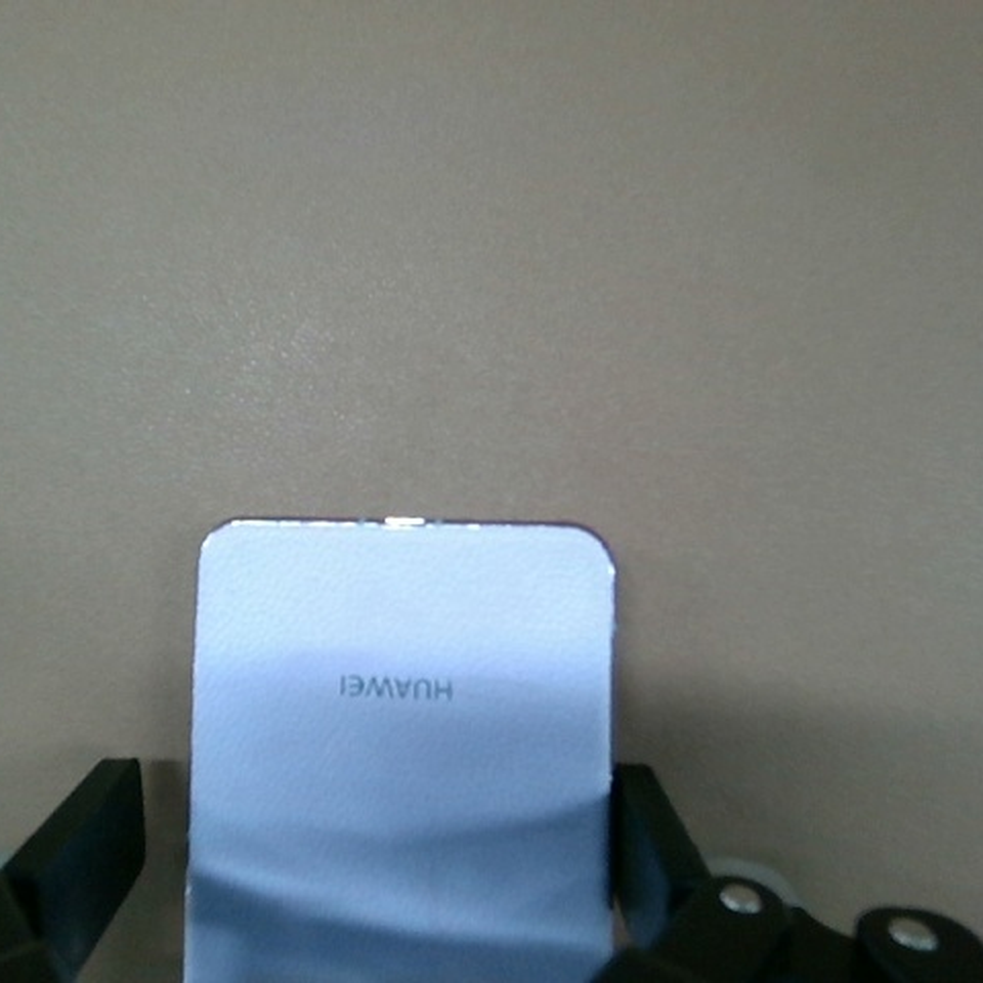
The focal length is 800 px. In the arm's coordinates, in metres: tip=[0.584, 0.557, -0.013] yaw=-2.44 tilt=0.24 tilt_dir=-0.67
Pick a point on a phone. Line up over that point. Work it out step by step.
Phone: pixel (400, 783)
Where the gripper would land: (383, 783)
Error right in the image ≈ 0.007 m
Error up in the image ≈ 0.006 m
Image right, in the arm's axes = (cos(yaw), sin(yaw)) = (cos(-2.44), sin(-2.44)) = (-0.764, -0.645)
Image up, in the arm's axes = (-sin(yaw), cos(yaw)) = (0.645, -0.764)
Move = error right * image right + error up * image up = 0.007 * (-0.764, -0.645) + 0.006 * (0.645, -0.764) = (-0.001, -0.009) m
Goal = tip + move = (0.584, 0.557) + (-0.001, -0.009) = (0.583, 0.548) m
Length of the move = sqrt((-0.001)^2 + (-0.009)^2) = 0.009 m
Already lined up (within 0.02 m)? 0.009 < 0.02, so yes
